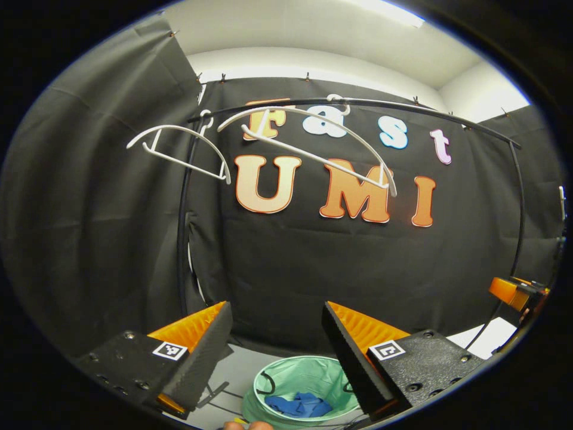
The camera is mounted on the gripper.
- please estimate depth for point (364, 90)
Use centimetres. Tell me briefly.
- That's 79.5 centimeters.
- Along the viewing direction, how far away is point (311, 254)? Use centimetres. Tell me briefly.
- Somewhere near 85.4 centimeters.
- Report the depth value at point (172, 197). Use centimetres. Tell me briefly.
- Estimated at 78.2 centimeters.
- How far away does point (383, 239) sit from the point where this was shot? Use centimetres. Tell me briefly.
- I'd estimate 79.9 centimeters.
